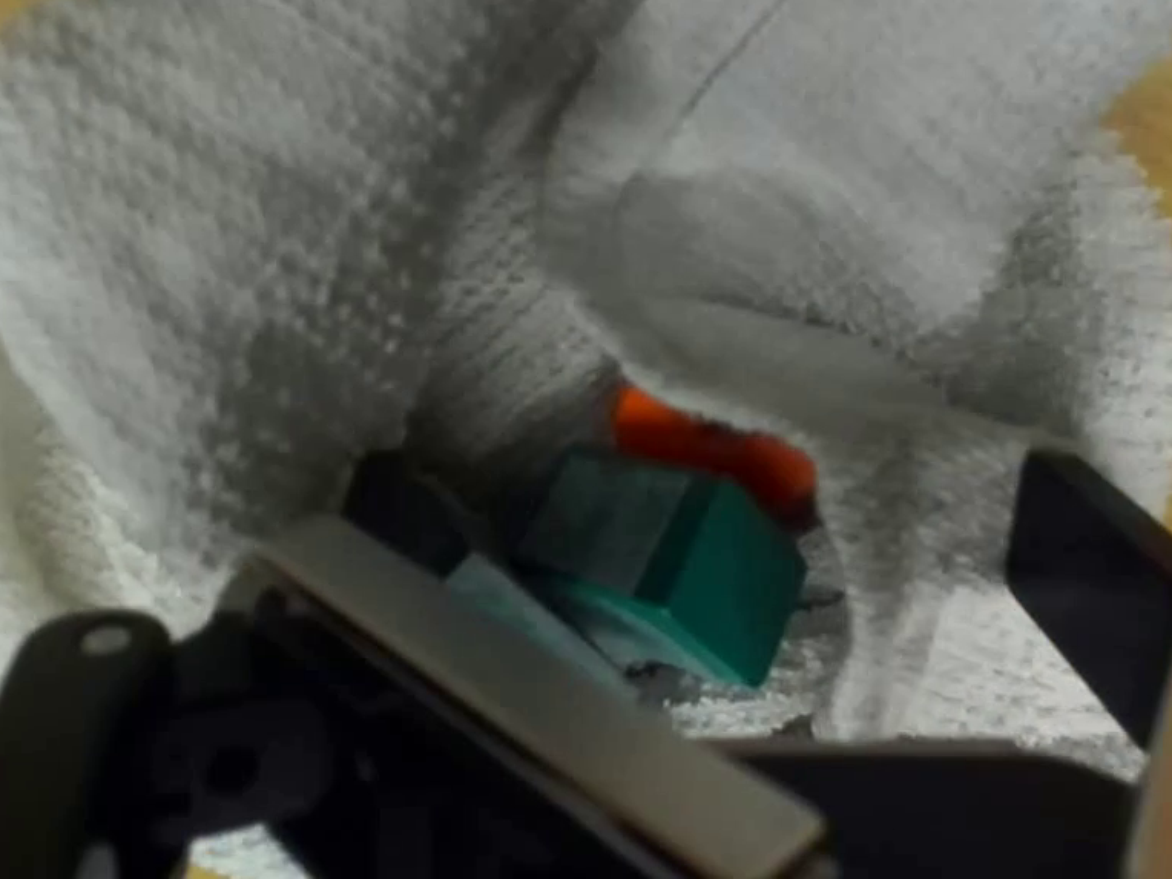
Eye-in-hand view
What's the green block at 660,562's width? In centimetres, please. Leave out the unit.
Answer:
3
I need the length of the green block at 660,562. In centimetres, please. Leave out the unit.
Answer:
4
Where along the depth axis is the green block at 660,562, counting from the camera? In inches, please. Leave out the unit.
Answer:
6
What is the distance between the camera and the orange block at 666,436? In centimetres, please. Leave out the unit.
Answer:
18
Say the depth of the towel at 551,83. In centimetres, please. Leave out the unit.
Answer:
16
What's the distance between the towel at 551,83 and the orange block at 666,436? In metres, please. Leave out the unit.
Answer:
0.06
